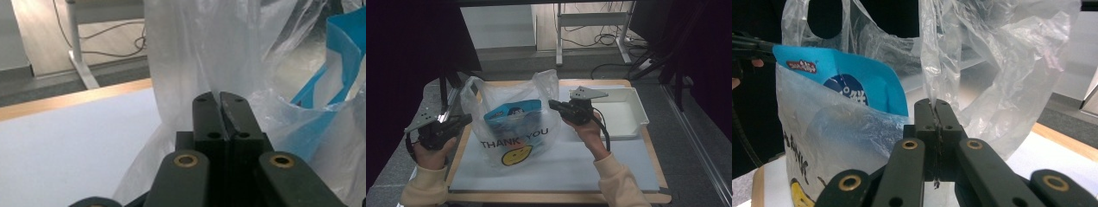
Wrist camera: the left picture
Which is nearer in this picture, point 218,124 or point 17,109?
point 218,124

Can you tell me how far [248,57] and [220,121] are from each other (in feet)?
0.230

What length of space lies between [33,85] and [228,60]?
1.732 meters

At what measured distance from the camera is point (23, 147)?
1.310ft

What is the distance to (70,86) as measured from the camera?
168.2 cm

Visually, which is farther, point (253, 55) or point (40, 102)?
point (40, 102)

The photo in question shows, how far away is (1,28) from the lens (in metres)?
1.524

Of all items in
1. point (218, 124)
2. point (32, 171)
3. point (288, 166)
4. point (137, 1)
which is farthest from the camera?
point (137, 1)

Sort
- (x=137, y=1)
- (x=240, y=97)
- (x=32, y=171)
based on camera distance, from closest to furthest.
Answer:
(x=240, y=97) → (x=32, y=171) → (x=137, y=1)

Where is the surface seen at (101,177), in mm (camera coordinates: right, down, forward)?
(-104, 95, 369)

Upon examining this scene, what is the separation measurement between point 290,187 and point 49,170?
37.0 cm

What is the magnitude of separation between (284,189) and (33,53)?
215.2 centimetres

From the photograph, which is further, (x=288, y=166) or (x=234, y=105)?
(x=234, y=105)

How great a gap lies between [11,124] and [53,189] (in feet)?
0.496

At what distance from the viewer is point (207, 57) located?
0.147 meters

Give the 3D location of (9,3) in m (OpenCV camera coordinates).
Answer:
(-0.850, -0.490, 1.492)

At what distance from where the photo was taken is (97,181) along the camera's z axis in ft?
1.192

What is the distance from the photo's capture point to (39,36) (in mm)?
2166

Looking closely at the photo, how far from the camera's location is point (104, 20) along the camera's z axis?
73.47 inches

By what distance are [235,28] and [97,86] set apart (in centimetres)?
160.7

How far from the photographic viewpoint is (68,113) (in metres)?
0.470

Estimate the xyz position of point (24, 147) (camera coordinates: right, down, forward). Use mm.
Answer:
(-216, 61, 400)

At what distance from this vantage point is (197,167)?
0.241 feet
